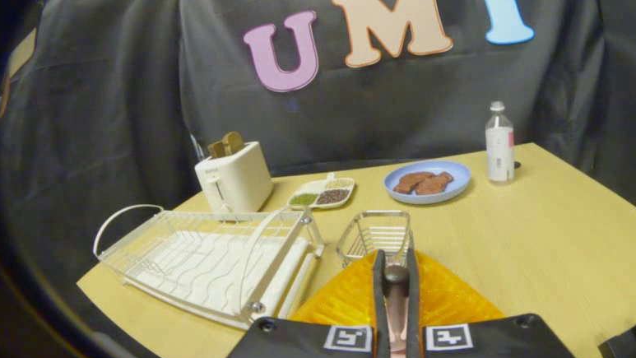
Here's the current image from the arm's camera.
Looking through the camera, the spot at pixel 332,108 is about 0.88 m away.
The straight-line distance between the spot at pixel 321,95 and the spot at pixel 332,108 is 0.07 m.
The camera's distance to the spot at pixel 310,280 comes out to 0.42 m.
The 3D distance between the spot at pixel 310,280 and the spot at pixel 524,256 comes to 0.34 m.
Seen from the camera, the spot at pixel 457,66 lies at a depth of 0.68 m.
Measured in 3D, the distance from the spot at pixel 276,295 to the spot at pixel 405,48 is 0.82 m.
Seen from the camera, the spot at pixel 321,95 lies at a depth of 0.88 m.
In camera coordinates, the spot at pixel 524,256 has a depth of 0.30 m.
